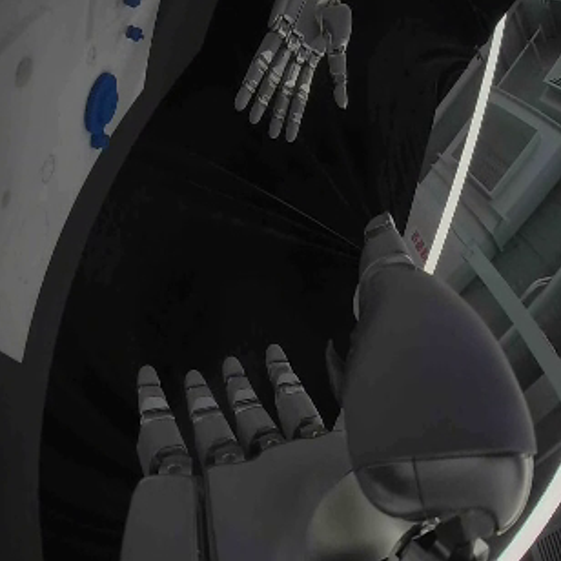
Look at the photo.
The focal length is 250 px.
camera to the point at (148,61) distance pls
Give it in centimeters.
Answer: 32.0 cm.
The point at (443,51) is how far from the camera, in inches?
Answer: 32.0 in.
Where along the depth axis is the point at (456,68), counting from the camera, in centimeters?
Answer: 87.4 cm.
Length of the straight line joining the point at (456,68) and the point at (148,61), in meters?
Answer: 1.376 m.
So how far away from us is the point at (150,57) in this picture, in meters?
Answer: 0.320 m.
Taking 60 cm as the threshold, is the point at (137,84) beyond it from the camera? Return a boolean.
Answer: False
